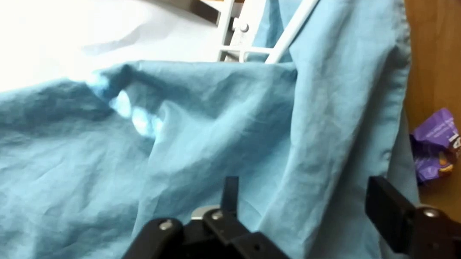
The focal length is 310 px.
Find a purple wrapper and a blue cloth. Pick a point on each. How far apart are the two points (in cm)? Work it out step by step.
Purple wrapper: at (435, 137), depth ~ 26.1 cm
Blue cloth: at (107, 152), depth ~ 22.2 cm
Difference in the image plane ~ 25.5 cm
Depth difference = 26.1 - 22.2 = 3.9 cm
Total distance = sqrt(difference in the image plane**2 + depth difference**2) = sqrt(25.5**2 + 3.9**2) = 25.8 cm
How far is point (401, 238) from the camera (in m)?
0.13
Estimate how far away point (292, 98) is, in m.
0.19
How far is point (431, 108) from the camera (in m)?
0.27
